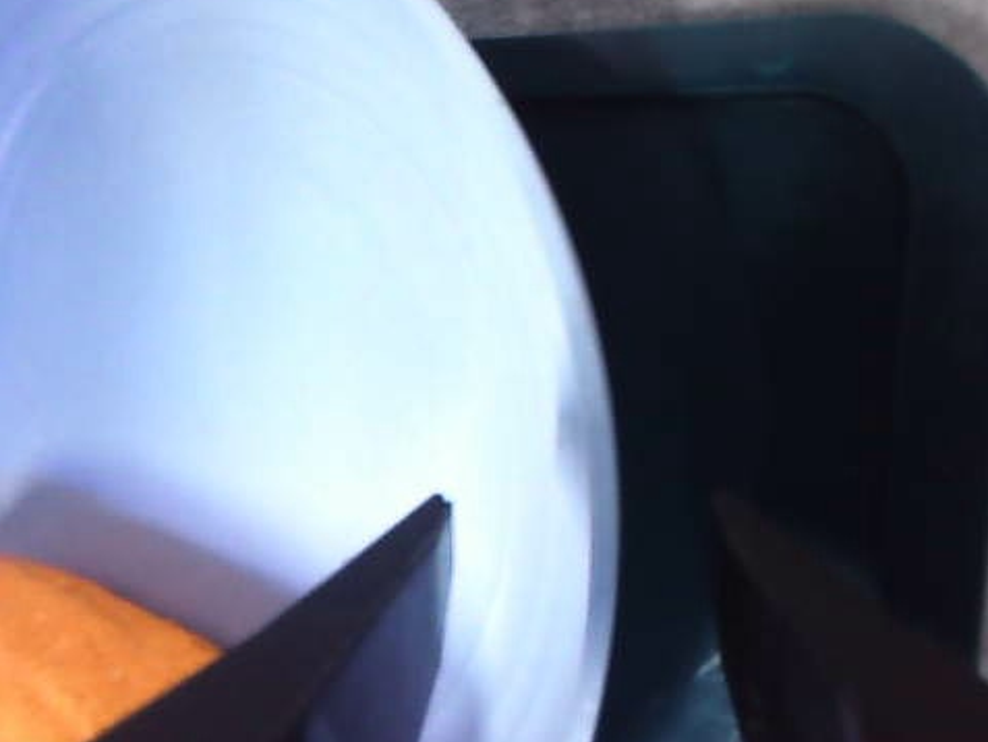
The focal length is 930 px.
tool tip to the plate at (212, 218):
4.1 in.
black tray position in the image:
(810, 324)
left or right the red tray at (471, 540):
Can't see any red tray.
